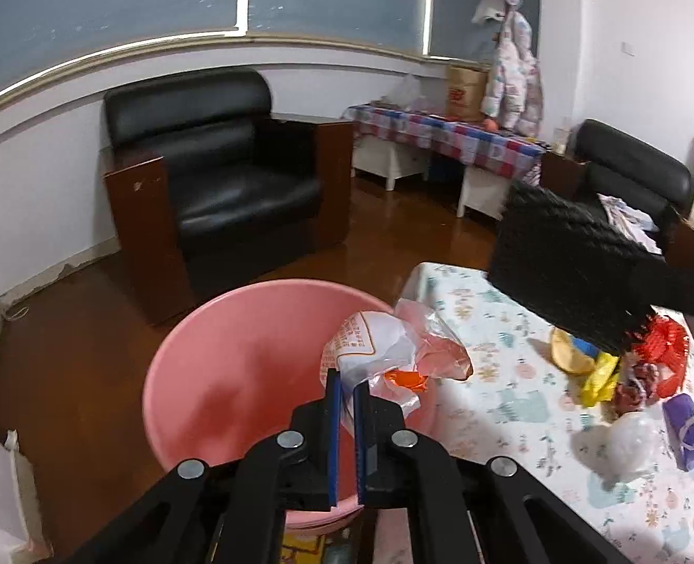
how far is it the black armchair at x=235, y=180 to the floral-cloth table at x=517, y=404
=> 45.3 in
Taking 20 in as the threshold, is the black armchair at x=235, y=180 beyond it from the camera?
=> Yes
If I'm looking through this camera, how far away is the pink bucket at x=220, y=368?
=> 11.9 in
What is the distance between the camera and the floral-cloth table at x=517, y=404?
=> 9.8 in
What's the depth to the spot at pixel x=141, y=242?
=> 31.2 in
What distance separates the spot at pixel x=258, y=108 from the camera?
=> 52.7 in
What's the z-distance of the spot at pixel x=398, y=355 from the camera?
=> 5.2 in
